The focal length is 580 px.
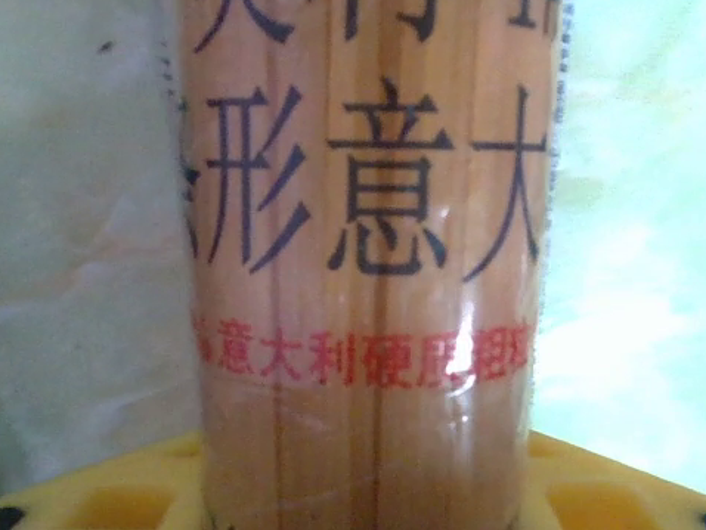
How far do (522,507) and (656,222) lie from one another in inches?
2.38

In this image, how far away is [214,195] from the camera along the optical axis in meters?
0.053

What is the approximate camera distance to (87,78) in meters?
0.084

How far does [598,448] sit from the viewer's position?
0.108 m

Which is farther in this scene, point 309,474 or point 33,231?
point 33,231

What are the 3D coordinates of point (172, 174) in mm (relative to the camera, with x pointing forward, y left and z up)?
(88, 28, 14)

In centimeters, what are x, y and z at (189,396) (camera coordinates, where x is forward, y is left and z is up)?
(9.7, 2.7, -2.2)

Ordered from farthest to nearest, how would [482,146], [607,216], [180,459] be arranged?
[607,216] → [180,459] → [482,146]

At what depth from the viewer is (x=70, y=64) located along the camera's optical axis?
83mm

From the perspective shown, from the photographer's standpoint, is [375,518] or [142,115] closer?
[375,518]

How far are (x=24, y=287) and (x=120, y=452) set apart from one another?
31mm

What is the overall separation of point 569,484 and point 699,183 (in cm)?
6.0

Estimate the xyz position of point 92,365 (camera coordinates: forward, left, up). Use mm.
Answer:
(93, 42, -16)

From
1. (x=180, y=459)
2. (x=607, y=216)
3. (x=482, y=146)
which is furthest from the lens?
(x=607, y=216)

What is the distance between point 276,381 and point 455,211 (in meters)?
0.022

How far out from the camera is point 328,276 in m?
0.051

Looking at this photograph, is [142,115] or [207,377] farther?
[142,115]

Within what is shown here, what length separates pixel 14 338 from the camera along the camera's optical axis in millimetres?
91

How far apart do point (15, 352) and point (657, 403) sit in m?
0.111

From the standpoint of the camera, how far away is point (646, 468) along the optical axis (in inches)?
4.34

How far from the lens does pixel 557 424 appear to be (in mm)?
106

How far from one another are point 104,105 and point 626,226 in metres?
0.087

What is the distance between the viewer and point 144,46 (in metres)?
0.084
